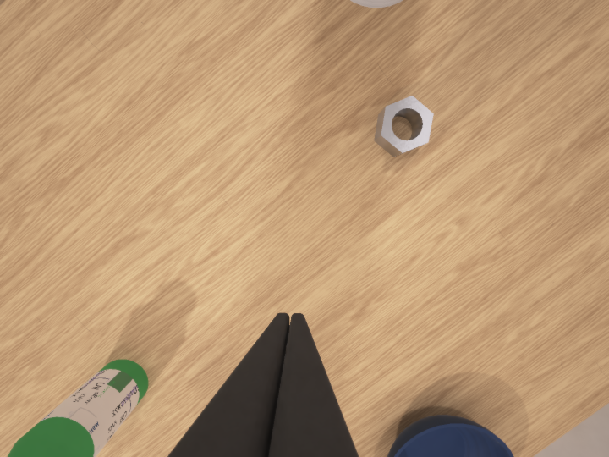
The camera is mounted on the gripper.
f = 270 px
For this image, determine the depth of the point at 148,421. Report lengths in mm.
Roughly 256 mm.
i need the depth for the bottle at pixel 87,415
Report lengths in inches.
Roughly 7.5 in.
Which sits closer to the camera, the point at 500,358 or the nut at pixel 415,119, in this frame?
The nut at pixel 415,119.
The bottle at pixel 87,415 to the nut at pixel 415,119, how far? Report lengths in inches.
Roughly 13.1 in.
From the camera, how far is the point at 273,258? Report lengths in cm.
Roughly 24.2 cm.
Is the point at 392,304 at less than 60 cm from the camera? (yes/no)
Yes.
